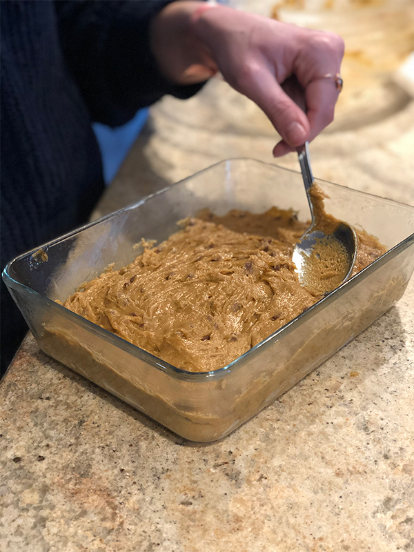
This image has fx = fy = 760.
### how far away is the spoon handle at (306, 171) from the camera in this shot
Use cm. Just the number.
57.2

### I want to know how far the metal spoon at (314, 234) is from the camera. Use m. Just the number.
0.553

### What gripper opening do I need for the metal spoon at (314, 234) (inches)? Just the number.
1.5

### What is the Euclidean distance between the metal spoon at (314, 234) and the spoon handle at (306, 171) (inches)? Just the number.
2.1

